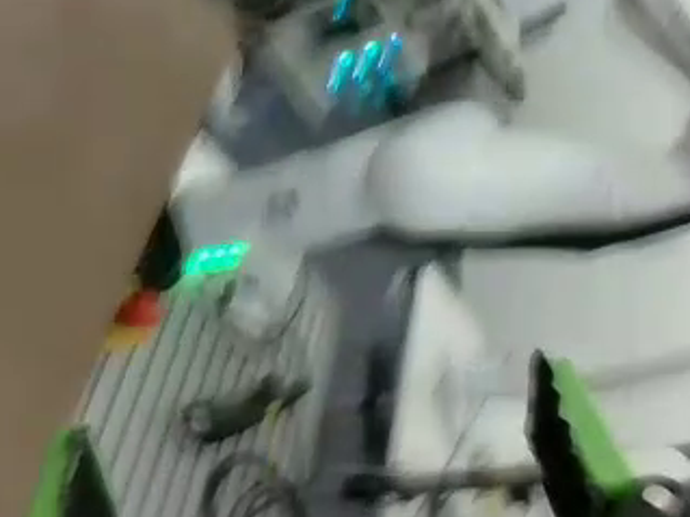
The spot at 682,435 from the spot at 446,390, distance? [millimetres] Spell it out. one thousand three hundred forty-three millimetres
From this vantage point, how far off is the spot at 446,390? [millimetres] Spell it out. one thousand three hundred twelve millimetres
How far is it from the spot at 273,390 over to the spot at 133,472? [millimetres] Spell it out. two hundred eighty millimetres
